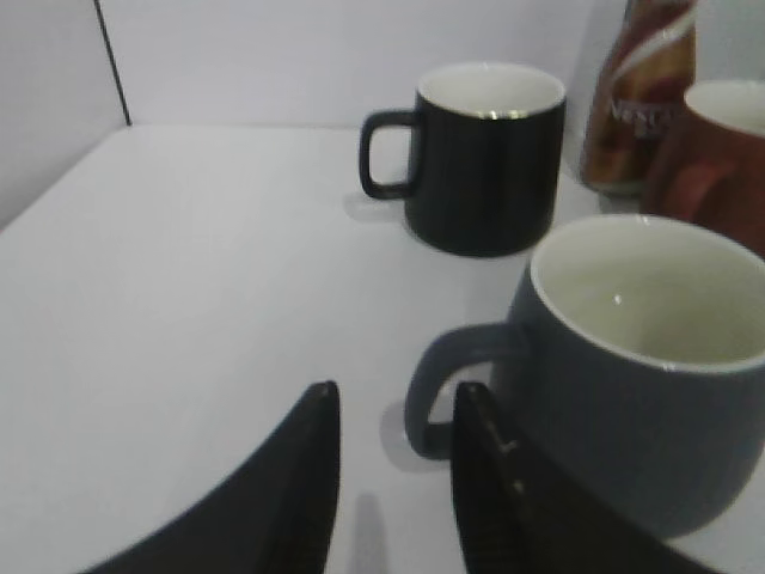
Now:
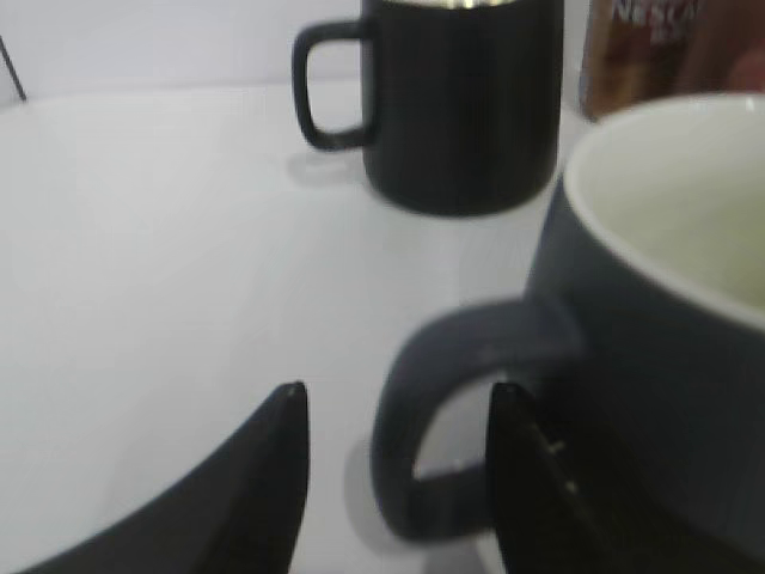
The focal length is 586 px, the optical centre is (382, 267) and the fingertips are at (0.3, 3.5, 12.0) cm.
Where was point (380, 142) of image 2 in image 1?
[419, 197]
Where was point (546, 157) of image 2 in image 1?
[544, 220]
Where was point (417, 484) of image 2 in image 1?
[431, 425]
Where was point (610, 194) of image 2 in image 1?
[562, 270]
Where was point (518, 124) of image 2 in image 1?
[522, 196]
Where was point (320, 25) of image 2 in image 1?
[384, 113]
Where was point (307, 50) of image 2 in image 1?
[373, 130]
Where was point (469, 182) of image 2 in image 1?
[483, 233]
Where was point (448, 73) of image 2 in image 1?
[475, 159]
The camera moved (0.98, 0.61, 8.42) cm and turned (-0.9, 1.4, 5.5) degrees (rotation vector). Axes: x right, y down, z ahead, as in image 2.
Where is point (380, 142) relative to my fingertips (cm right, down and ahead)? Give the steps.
Same point in image 1: (419, 197)
Lens distortion: small
With the camera's turn undone = (419, 197) rotated by (0.9, -1.4, -5.5) degrees = (397, 185)
Shift in y = 185 - 142 = 43 px
Pixels from centre = 185 - 267 = -82 px
Depth = (focal length * move down - pixels from centre * move ahead) / shift = (586 * 0.61 - (-82) * 8.42) / 43 = (357.46 - (-690.44)) / 43 = 1047.9 / 43 = 24.4 cm
Right of the camera = (x - centre x) * depth / focal length = (380 - 382) * 24.4 / 586 = -0.1 cm
Down from the camera = (y - centre y) * depth / focal length = (142 - 267) * 24.4 / 586 = -5.2 cm
Offset = (right, down, depth) - fingertips = (-0.1, -5.2, 24.4) - (0.3, 3.5, 12.0) = (-0.4, -8.7, 12.4) cm
Between the fingers? no
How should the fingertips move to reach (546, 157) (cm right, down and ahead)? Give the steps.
Same point in image 1: (544, 220)
Lens distortion: small
With the camera's turn undone = (544, 220) rotated by (0.9, -1.4, -5.5) degrees = (523, 196)
Shift in y = 196 - 157 = 39 px
Pixels from centre = 196 - 267 = -71 px
Depth = (focal length * move down - pixels from centre * move ahead) / shift = (586 * 0.61 - (-71) * 8.42) / 39 = (357.46 - (-597.82)) / 39 = 955.28 / 39 = 24.5 cm
Right of the camera = (x - centre x) * depth / focal length = (546 - 382) * 24.5 / 586 = 6.9 cm
Down from the camera = (y - centre y) * depth / focal length = (157 - 267) * 24.5 / 586 = -4.6 cm
Offset = (right, down, depth) - fingertips = (6.9, -4.6, 24.5) - (0.3, 3.5, 12.0) = (6.6, -8.1, 12.5) cm
Between the fingers? no
